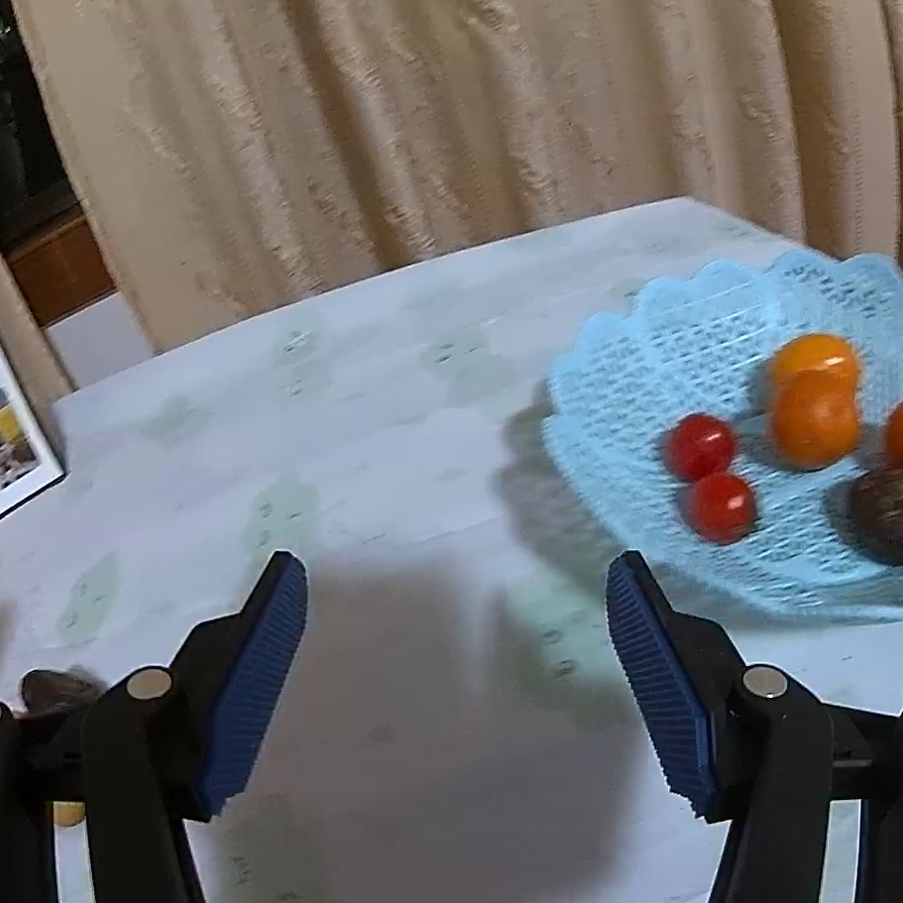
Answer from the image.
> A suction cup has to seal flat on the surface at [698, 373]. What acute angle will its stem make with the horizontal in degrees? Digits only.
48
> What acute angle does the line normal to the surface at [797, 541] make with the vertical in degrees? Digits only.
5
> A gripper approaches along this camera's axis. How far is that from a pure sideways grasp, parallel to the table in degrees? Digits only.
36
